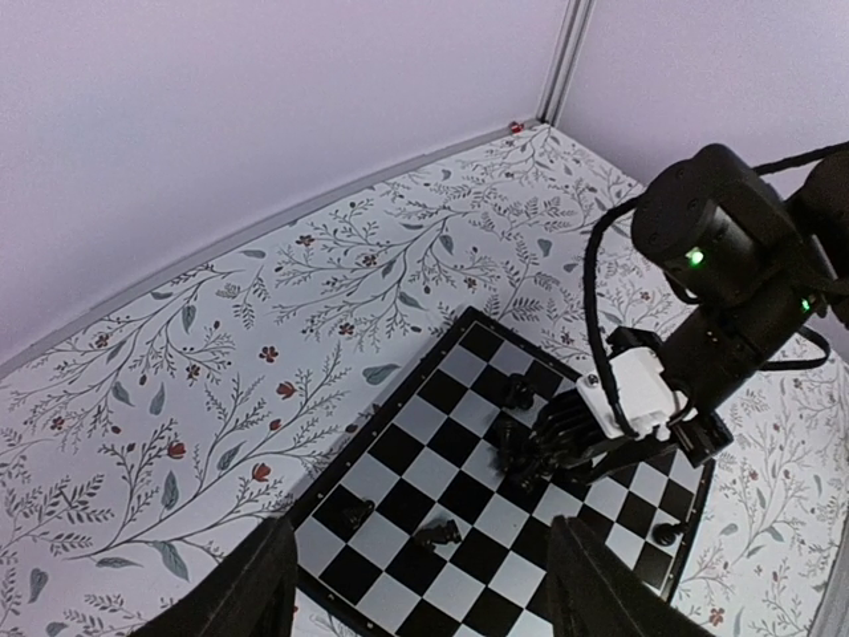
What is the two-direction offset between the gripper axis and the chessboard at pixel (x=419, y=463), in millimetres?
left: 2 millimeters / down: 153 millimeters
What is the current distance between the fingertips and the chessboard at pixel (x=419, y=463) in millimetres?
237 millimeters
